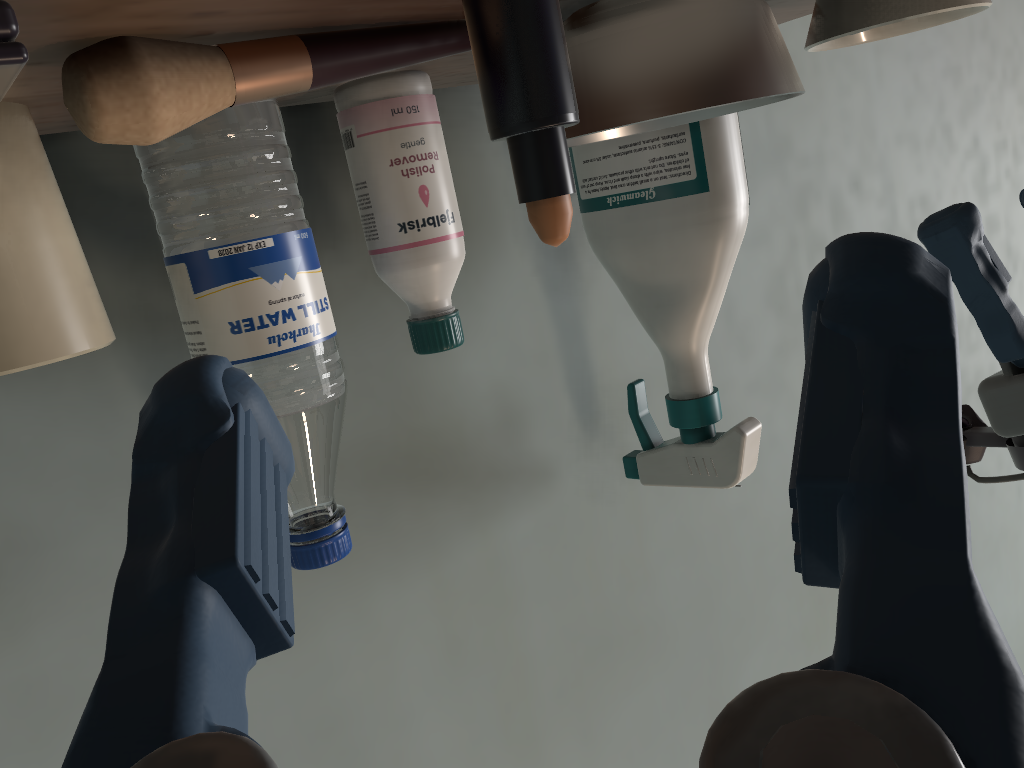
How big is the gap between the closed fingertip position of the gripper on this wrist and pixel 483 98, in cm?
8.4

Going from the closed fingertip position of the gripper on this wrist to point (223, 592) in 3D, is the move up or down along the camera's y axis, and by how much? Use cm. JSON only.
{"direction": "down", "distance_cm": 2.6}

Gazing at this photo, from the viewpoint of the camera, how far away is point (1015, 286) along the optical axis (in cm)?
98.3

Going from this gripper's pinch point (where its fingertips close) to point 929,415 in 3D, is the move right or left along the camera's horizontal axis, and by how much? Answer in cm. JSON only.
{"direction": "right", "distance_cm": 3.9}

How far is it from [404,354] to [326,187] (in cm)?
10.6

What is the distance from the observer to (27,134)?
31.8cm

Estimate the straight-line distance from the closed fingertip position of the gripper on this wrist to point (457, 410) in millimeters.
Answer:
430

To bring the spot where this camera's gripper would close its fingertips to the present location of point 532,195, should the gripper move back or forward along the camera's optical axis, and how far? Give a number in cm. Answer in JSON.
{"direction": "forward", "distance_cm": 6.4}

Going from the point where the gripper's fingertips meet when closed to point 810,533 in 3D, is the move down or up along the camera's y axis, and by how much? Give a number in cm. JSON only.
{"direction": "down", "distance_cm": 1.8}

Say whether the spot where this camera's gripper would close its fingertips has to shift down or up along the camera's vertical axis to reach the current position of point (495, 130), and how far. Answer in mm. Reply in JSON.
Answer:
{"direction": "up", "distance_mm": 50}

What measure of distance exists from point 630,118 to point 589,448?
0.325 m

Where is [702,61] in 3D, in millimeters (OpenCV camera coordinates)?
(70, -118, 323)

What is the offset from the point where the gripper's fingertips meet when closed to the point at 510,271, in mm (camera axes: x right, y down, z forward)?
(-3, -69, 447)

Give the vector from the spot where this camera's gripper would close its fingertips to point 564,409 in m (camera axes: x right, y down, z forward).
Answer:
(0.034, 0.021, 0.480)

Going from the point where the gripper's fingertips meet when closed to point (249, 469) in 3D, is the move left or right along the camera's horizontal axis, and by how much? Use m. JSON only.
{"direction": "left", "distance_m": 0.034}

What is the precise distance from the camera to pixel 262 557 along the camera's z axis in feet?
0.337

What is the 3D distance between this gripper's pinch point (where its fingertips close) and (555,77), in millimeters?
82

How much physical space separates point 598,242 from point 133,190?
0.259 metres

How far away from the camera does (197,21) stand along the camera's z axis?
0.842ft

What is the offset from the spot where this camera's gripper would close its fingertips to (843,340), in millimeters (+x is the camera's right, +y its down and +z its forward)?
(34, -1, -26)
